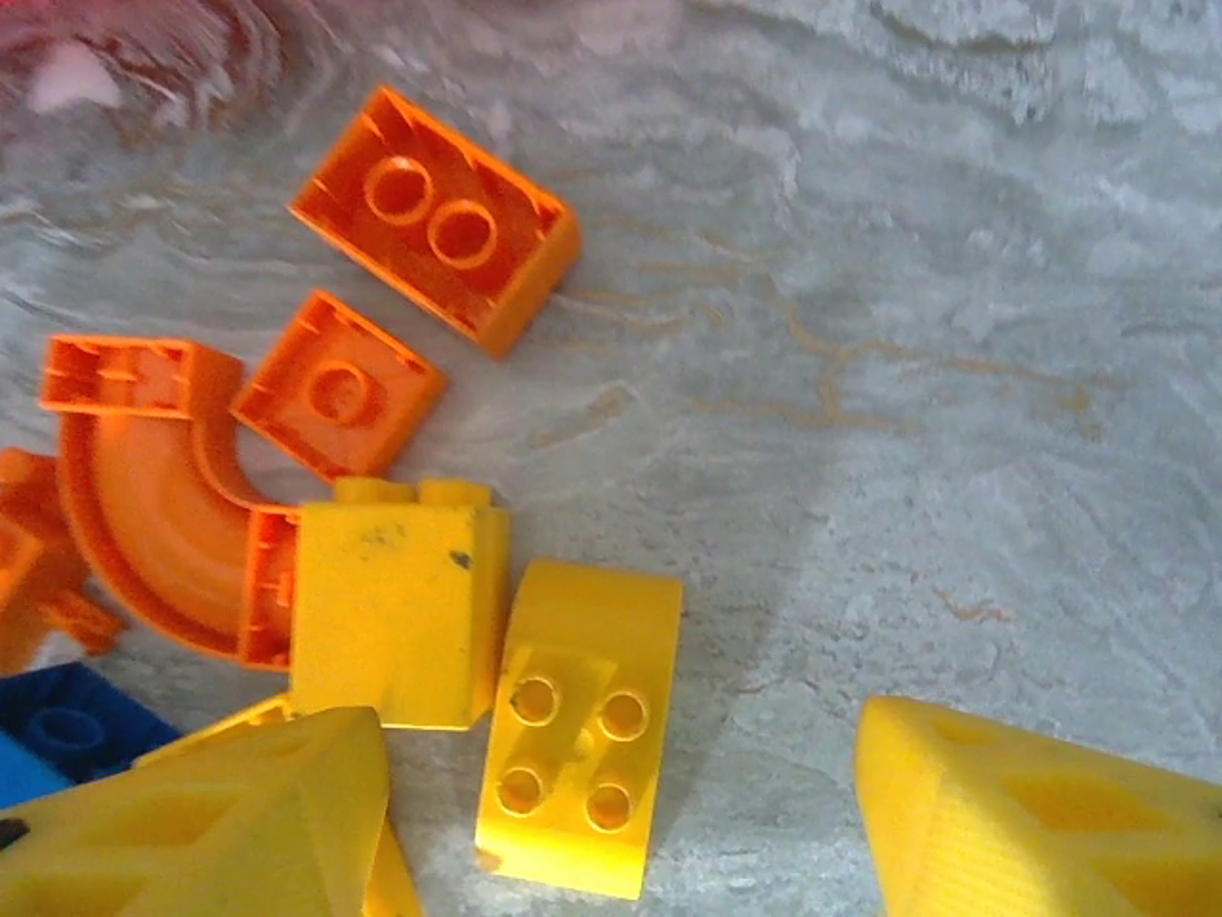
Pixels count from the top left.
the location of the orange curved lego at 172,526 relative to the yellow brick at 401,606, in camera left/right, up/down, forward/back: 54 millimeters left, 12 millimeters up and 24 millimeters forward
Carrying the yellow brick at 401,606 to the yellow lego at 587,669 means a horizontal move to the right in the frame.
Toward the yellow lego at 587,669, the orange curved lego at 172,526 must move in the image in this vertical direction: down.
